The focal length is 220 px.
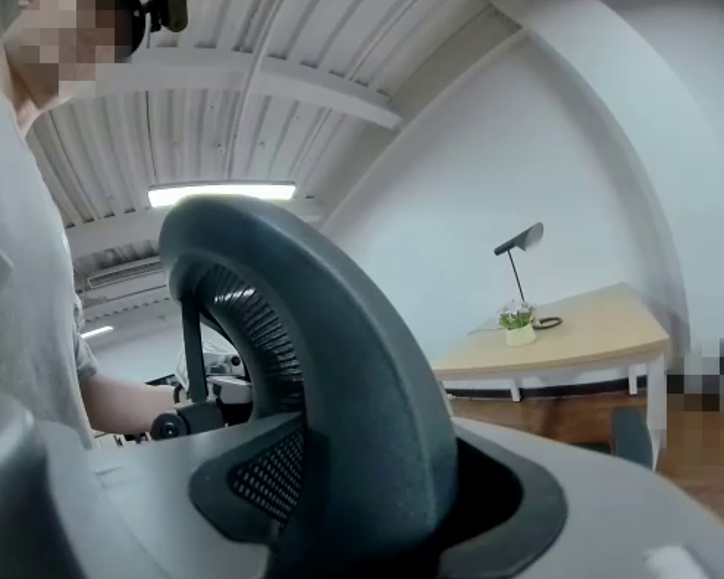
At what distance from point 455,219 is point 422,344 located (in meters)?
1.267

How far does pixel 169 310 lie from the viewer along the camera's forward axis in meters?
3.457

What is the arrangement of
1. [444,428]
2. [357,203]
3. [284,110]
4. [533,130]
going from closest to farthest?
[444,428]
[533,130]
[284,110]
[357,203]

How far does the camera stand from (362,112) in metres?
1.588

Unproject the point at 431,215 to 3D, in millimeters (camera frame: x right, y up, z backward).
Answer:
(598, 659, -1866)

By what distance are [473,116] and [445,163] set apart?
433mm

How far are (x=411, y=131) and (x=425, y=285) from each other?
1443mm

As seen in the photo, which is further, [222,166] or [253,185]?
[222,166]

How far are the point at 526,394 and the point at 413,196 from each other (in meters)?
1.968

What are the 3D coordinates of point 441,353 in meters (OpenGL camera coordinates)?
(0.776, -0.621, -2.033)

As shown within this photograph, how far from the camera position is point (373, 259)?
255.2 centimetres

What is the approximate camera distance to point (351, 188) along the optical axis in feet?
8.010

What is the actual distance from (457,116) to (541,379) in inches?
84.16

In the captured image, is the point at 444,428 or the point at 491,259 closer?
the point at 444,428

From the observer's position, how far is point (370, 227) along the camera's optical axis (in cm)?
248.4

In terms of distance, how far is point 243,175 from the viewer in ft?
6.929

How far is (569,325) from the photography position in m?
0.712

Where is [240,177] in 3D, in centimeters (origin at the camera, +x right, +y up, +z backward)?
(-129.0, 120.2, -210.9)

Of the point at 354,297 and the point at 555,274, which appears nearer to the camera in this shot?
the point at 354,297

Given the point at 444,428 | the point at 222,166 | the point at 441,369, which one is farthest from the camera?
the point at 222,166

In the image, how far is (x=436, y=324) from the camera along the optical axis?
2.025 metres

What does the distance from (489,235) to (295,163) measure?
208.9 cm

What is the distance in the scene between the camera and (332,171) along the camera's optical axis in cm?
260.7
